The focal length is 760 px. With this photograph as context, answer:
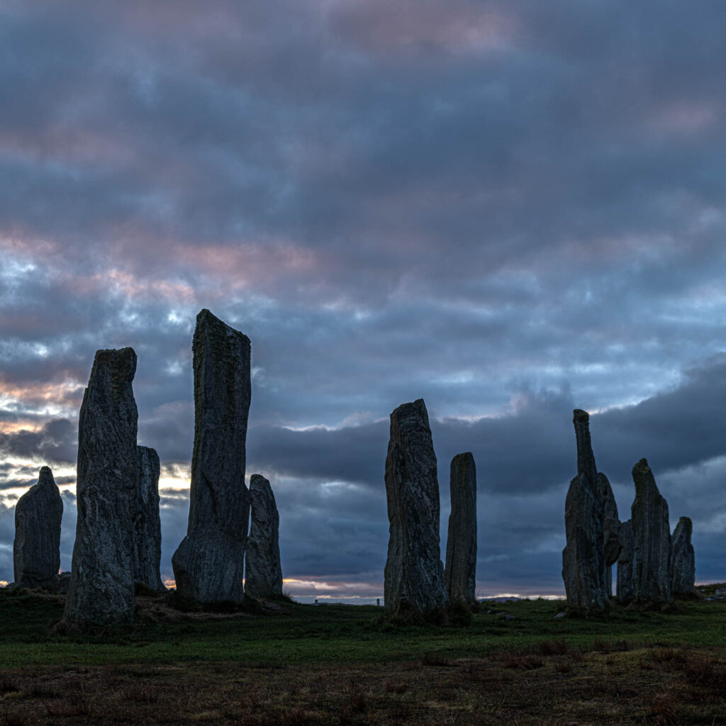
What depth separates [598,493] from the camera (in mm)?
27250

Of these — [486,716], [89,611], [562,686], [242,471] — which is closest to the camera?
[486,716]

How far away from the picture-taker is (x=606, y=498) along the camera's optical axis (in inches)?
1462

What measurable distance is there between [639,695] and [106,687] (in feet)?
24.1

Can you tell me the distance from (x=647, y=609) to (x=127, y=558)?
845 inches

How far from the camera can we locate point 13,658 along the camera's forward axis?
45.8ft

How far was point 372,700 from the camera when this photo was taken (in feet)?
31.7

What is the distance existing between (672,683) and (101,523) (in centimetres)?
1435

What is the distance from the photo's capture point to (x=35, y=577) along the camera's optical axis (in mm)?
36844

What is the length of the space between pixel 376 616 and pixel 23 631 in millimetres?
9629

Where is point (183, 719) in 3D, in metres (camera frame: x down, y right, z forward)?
(4.17, -2.10, 8.84)

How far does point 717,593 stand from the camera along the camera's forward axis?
47906 millimetres

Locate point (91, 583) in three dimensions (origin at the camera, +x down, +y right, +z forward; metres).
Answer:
(5.59, -6.90, 19.17)

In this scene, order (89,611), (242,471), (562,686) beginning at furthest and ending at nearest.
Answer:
(242,471), (89,611), (562,686)

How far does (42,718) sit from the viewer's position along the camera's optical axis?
8922mm

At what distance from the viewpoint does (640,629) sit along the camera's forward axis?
21.7 m

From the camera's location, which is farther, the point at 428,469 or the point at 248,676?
the point at 428,469

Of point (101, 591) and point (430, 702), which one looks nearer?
point (430, 702)

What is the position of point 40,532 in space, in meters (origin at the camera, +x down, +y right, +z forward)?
(8.32, -15.86, 37.16)

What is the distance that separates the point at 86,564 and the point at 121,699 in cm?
1023

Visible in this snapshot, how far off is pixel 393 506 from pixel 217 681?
1133cm

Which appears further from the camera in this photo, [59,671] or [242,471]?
[242,471]

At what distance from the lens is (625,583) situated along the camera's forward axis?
3631 cm
